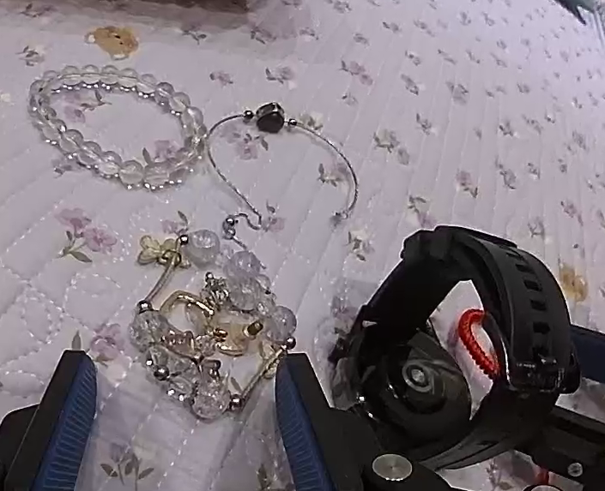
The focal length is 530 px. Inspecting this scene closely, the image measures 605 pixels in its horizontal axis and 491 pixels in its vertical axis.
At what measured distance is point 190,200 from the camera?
0.17m

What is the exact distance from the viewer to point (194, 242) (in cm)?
15.7

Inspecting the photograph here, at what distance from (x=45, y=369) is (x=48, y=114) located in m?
0.09

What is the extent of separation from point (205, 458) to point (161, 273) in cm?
5.4

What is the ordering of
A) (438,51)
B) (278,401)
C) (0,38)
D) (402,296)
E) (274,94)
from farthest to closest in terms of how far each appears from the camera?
(438,51)
(274,94)
(0,38)
(402,296)
(278,401)

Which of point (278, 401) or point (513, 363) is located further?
point (278, 401)

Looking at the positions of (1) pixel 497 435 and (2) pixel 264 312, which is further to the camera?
(2) pixel 264 312

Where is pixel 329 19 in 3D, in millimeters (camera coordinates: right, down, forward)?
(19, -129, 286)

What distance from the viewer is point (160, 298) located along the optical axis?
0.458 feet

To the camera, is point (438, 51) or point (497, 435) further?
point (438, 51)

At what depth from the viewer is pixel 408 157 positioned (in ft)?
0.76

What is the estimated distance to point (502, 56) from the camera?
1.264 feet

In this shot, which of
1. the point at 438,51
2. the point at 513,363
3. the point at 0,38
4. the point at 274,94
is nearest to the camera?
the point at 513,363

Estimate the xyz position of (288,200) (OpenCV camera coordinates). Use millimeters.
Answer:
(-5, -16, 188)

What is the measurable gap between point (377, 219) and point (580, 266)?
125 millimetres

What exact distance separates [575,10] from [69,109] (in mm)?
757

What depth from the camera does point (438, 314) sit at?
18.4 centimetres

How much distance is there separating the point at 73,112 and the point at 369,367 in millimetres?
127

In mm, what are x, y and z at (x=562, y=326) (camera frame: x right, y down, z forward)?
(61, 19, 111)

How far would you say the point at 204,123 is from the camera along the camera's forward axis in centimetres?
19.2

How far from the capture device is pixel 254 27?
0.25m

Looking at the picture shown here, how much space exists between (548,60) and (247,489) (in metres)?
0.54

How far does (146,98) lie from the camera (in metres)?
0.19
